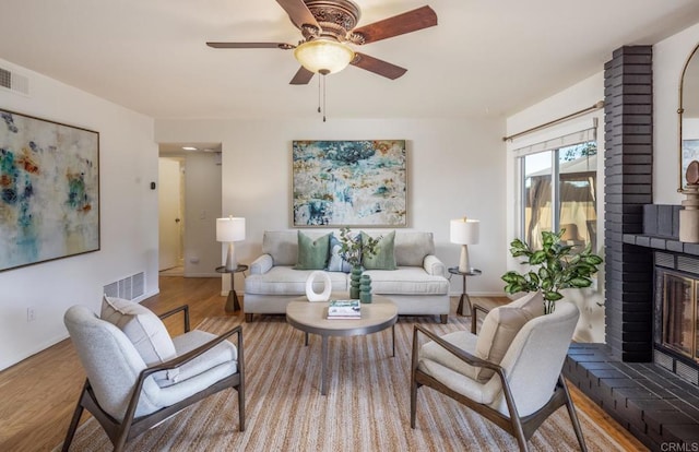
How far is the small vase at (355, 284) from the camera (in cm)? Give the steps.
Endpoints: (357, 266), (353, 299)
Actual size ≈ 29.8 cm
Apparent size = √((357 - 353)² + (299 - 266)²) = 33 px
Focal length ≈ 350 px
Depth = focal length × actual size / apparent size = 350 × 29.8 / 33 = 316.1 cm
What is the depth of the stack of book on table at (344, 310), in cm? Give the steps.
Endpoints: (327, 309), (361, 309)
Actual size ≈ 25.4 cm
Apparent size = 361 - 327 = 34 px
Depth = focal length × actual size / apparent size = 350 × 25.4 / 34 = 261.5 cm
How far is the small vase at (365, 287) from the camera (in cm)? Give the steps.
Endpoints: (365, 274), (365, 303)
Actual size ≈ 25.2 cm
Apparent size = 303 - 274 = 29 px
Depth = focal length × actual size / apparent size = 350 × 25.2 / 29 = 304.1 cm
